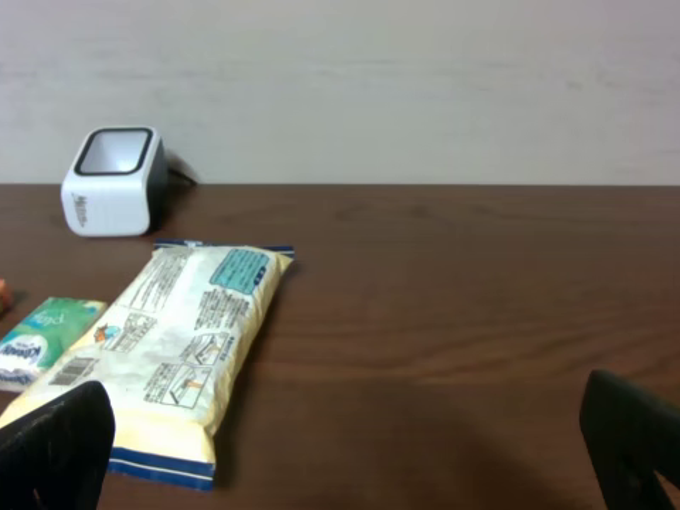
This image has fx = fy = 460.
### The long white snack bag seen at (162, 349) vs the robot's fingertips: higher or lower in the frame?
In the frame, the long white snack bag seen at (162, 349) appears higher than the robot's fingertips.

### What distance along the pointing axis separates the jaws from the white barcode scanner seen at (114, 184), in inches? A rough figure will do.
Close to 15 in.

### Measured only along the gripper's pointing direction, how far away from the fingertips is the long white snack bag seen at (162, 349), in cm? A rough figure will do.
Estimated 17 cm.

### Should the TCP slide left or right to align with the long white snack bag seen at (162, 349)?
Should be left.

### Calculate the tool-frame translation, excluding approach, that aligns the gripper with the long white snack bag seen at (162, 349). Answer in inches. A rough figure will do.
The in-plane displacement from the gripper axis to the long white snack bag seen at (162, 349) amounts to 4 in left and 4 in down.

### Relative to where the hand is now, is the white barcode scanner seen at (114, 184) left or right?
It's left for the white barcode scanner seen at (114, 184).

